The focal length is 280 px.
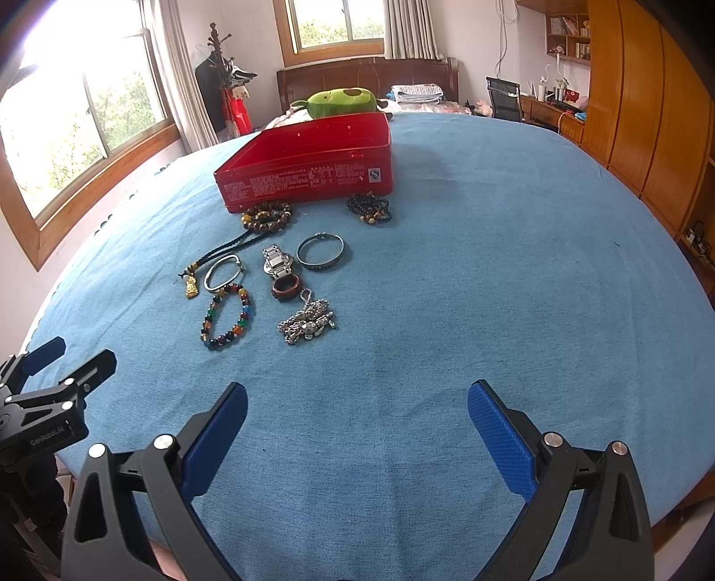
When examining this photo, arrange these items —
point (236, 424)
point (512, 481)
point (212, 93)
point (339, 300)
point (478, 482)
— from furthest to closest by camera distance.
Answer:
point (212, 93) → point (339, 300) → point (478, 482) → point (236, 424) → point (512, 481)

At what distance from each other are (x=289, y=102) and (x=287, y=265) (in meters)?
2.908

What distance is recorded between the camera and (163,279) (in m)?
0.288

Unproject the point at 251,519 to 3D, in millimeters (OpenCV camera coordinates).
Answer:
(-70, 140, 129)

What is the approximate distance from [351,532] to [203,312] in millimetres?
233

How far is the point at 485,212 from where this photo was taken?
297 millimetres

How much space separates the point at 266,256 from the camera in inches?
10.48

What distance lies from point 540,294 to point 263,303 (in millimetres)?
258

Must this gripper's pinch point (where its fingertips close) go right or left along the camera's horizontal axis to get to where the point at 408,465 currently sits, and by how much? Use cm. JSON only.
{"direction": "right", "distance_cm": 3.0}

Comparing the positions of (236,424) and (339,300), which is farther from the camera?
(339,300)

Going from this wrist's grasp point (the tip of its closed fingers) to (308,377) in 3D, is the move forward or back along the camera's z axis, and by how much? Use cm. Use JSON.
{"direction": "forward", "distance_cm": 6.4}

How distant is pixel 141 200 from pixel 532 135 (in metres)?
1.080

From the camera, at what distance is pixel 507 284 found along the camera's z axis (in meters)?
0.225

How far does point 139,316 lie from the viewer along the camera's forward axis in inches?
10.02

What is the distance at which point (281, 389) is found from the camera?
0.189 metres

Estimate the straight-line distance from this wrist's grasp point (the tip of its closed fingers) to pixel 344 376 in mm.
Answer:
65

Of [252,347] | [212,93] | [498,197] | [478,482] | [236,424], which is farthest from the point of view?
[212,93]

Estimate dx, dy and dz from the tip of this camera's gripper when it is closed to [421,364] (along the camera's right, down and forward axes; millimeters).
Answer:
(45, 6, 61)

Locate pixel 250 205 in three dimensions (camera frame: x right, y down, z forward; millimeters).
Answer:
(-153, -143, 354)

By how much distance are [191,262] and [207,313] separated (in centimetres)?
10.2

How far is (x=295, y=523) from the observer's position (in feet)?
0.421

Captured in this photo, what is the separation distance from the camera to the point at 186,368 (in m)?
0.206

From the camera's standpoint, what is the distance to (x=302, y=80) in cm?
203.8

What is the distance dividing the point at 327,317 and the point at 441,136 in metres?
0.503

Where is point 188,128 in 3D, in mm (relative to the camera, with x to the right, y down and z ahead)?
(-1269, -1326, 1457)

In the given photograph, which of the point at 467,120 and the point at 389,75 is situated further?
the point at 389,75

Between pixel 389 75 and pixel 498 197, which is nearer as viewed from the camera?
pixel 498 197
